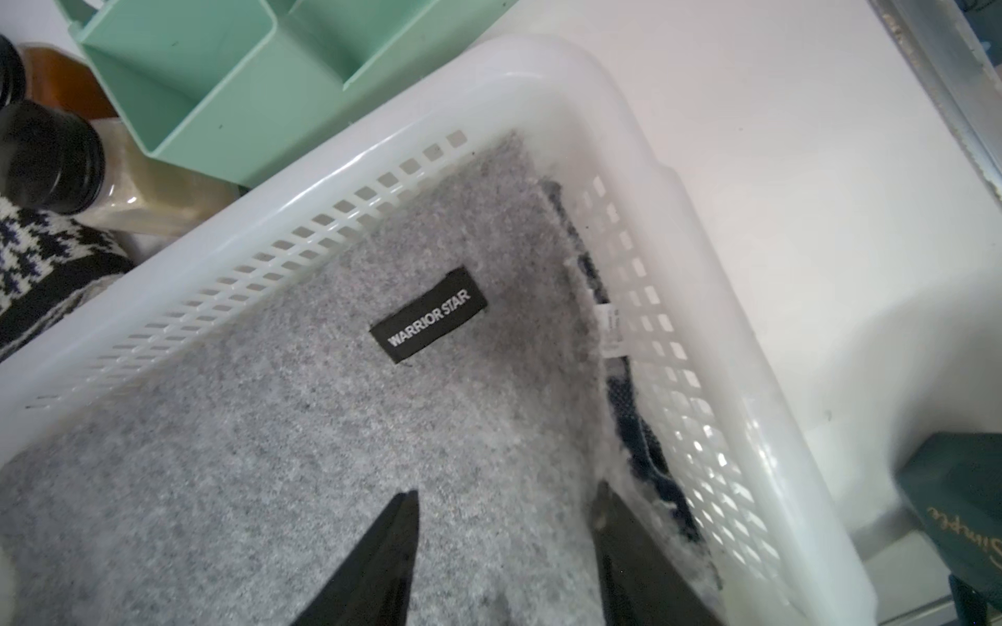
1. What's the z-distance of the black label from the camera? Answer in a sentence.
The camera is 14.1 cm from the black label.
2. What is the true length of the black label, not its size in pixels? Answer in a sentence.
I make the black label about 4.7 cm.
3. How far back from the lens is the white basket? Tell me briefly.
11.3 cm.
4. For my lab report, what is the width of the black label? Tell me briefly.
Approximately 1.7 cm.
